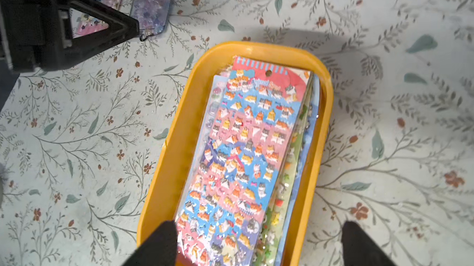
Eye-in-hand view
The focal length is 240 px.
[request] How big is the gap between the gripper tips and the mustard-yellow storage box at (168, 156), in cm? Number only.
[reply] 19.3
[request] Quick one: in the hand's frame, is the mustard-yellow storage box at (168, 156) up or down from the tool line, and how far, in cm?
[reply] down by 7.9
